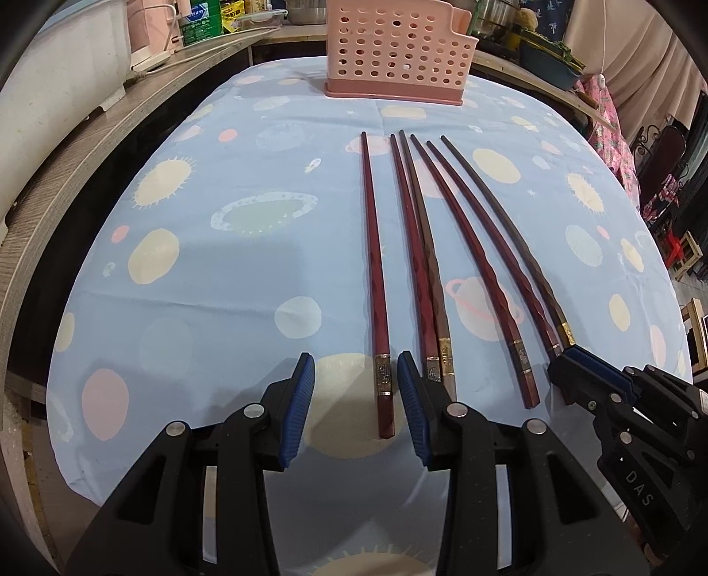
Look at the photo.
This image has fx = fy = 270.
- the blue planet-print tablecloth at pixel <199, 288> distance from viewpoint (metres): 0.14
- nearer the camera, the surface at <479, 402> or the surface at <233, 419>: surface at <233, 419>
- the surface at <296, 473> camera depth (metres): 0.10
- shallower of the surface at <207, 323> and the surface at <538, 91>: surface at <207, 323>
- the surface at <440, 272> depth from viewpoint (metres): 0.16
- the surface at <315, 95> observed depth (metres): 0.27
- 3D distance between the surface at <233, 419> and the surface at <207, 323> (metres): 0.08
- estimated 3D distance, the surface at <538, 91> to the blue planet-print tablecloth at pixel <199, 288> (metres): 0.91
